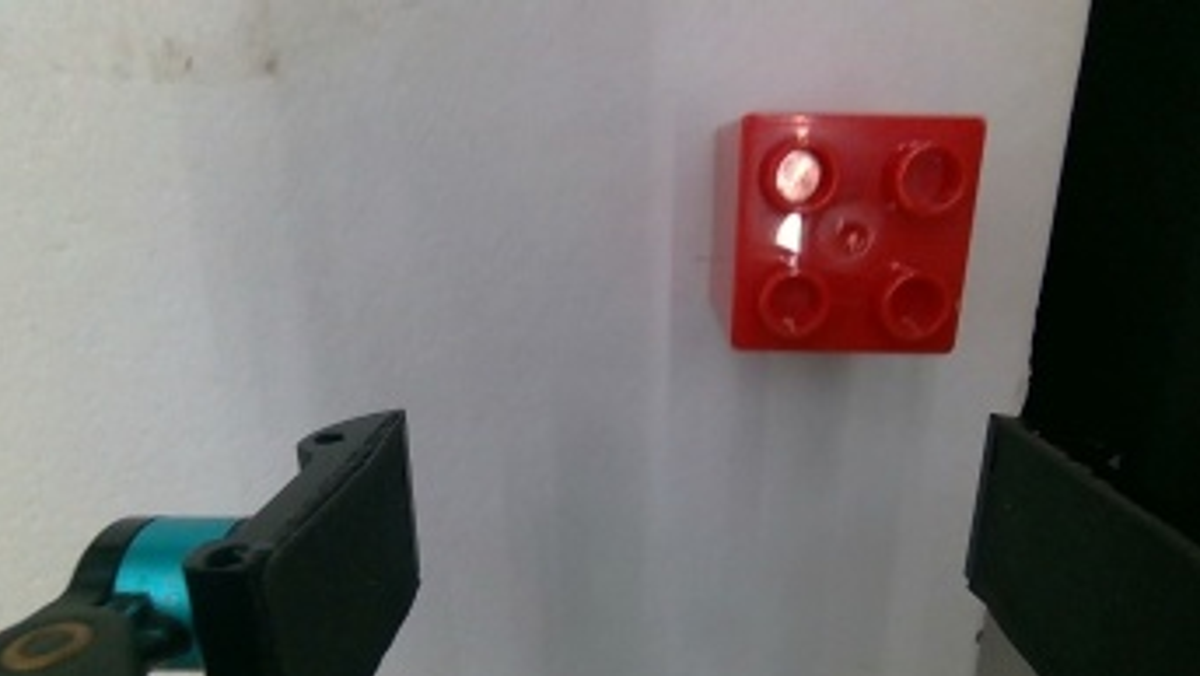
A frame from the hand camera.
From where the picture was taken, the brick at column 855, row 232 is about four inches away.
